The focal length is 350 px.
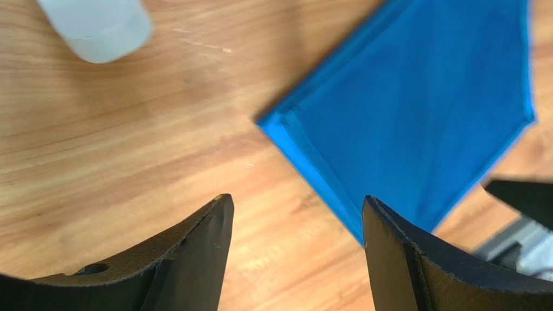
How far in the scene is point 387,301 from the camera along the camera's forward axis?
0.104 m

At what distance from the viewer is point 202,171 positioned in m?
0.204

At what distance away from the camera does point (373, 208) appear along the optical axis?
12.6 cm

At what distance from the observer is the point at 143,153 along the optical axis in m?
0.184

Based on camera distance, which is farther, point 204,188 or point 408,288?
point 204,188

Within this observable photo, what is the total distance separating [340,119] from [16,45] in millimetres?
174

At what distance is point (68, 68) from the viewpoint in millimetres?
153

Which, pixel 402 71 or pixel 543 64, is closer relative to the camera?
pixel 402 71

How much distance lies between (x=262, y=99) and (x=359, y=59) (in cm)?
7.1

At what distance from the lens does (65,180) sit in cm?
17.1

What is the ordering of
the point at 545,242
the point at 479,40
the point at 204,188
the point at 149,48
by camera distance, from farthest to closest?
1. the point at 545,242
2. the point at 479,40
3. the point at 204,188
4. the point at 149,48

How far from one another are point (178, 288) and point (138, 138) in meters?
0.113

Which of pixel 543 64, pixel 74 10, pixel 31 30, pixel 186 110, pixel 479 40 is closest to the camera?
pixel 74 10

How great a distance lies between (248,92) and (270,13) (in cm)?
4.3

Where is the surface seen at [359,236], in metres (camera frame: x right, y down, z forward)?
(0.072, 0.070, 0.299)

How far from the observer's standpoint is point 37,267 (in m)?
0.182

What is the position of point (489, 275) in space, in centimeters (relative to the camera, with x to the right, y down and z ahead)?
(4.2, 2.4, 6.7)

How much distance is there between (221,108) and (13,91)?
0.089m

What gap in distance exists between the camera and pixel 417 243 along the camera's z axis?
0.090 metres

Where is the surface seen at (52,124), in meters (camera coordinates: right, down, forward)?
(-0.098, -0.013, 0.159)

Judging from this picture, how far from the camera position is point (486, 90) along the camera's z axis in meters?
0.311

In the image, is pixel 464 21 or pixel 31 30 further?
pixel 464 21
